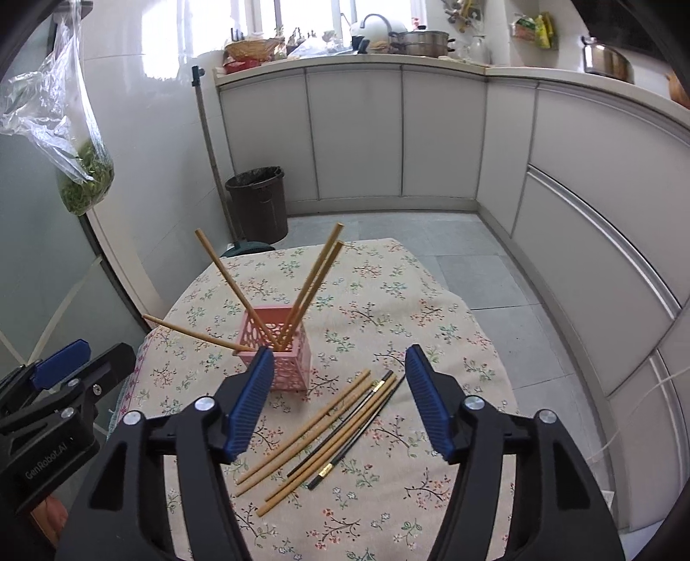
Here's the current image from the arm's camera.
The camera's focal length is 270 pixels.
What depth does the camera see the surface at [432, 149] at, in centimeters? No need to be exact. 106 cm
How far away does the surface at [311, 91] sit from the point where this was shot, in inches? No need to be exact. 35 in
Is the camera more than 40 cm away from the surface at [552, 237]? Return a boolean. true
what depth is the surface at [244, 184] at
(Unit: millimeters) 1097 mm
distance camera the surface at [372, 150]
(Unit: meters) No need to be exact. 1.08 m
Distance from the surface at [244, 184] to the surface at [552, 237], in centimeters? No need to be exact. 125 cm
